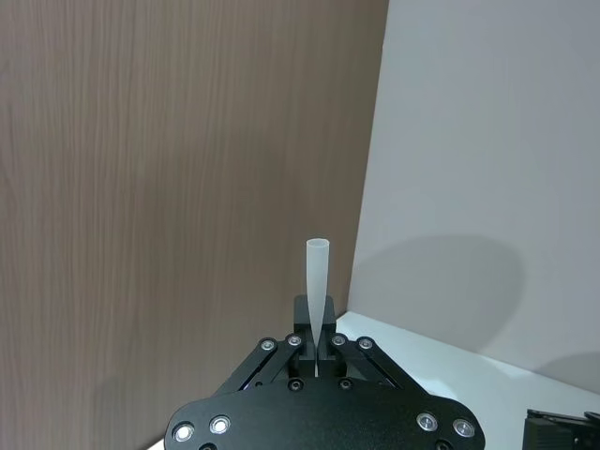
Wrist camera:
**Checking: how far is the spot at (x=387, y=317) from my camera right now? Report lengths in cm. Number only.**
83.5

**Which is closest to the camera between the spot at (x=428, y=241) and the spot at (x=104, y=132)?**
spot at (x=104, y=132)

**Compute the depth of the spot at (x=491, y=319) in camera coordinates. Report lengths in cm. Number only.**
72.0

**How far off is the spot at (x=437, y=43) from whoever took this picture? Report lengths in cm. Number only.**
69.6

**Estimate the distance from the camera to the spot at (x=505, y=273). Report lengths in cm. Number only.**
69.6

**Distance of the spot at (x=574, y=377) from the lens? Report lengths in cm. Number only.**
66.3

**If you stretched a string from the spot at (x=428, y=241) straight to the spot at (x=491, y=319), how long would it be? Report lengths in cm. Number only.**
19.2

